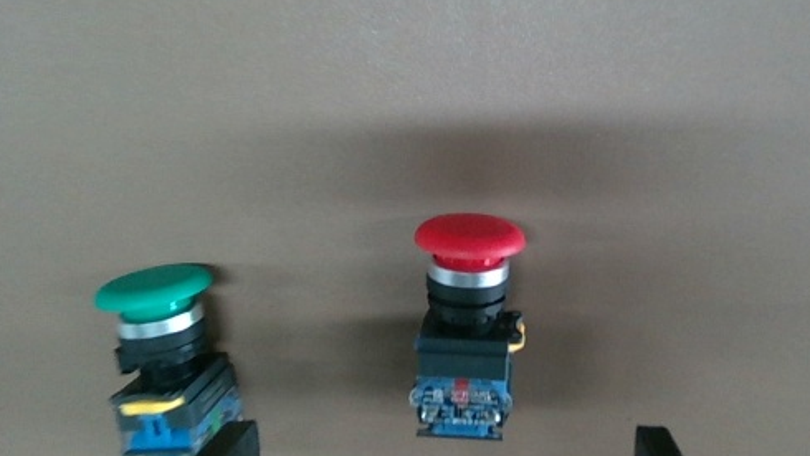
Question: When the green push button at <161, 356> is spotted after the red button at <471, 314> during a straight side-to-side glance across the photo, toward which side, left or right, is the glance moving?
[1] right
[2] left
Answer: [2]

Question: Is pulling the red button at <471, 314> to the left in the photo a way to move it away from the green push button at <161, 356>?
[1] no
[2] yes
Answer: [1]

